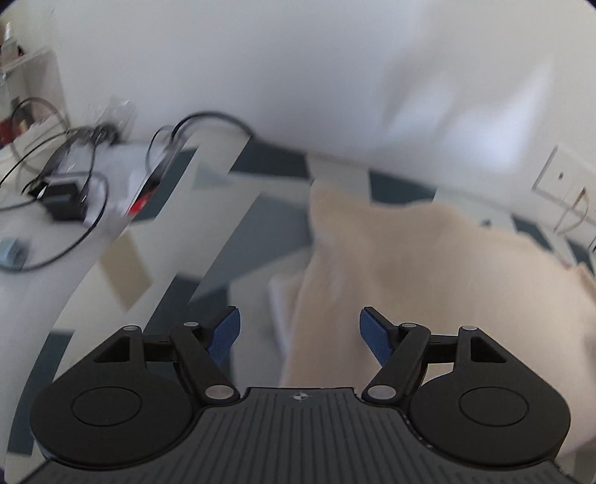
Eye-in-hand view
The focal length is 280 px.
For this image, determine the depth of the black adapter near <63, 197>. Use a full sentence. The black adapter near <63, 197> has a depth from the camera of 25.7 centimetres.
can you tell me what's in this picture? a crumpled pale pinkish cloth lies on a geometric-patterned sheet by a white wall, with black cables off to the left and a black gripper in front.
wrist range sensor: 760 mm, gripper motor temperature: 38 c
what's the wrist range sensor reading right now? the wrist range sensor reads 760 mm.
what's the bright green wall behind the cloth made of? the wall is white, not green; can't tell what it's made of
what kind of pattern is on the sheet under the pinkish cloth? geometric shapes like triangles and diamonds
